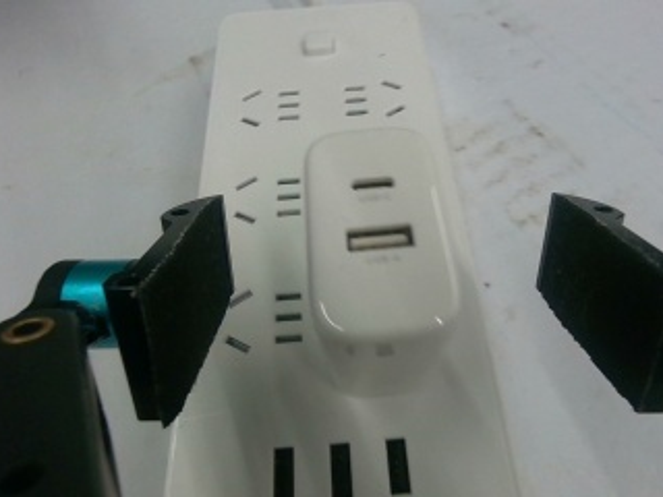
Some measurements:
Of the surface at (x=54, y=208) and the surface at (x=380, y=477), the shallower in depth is the surface at (x=380, y=477).
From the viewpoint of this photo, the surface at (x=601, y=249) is 84 mm away.
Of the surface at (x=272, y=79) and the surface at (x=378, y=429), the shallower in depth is the surface at (x=378, y=429).
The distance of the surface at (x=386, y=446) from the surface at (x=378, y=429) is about 4 mm.
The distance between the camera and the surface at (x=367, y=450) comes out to 110 mm.
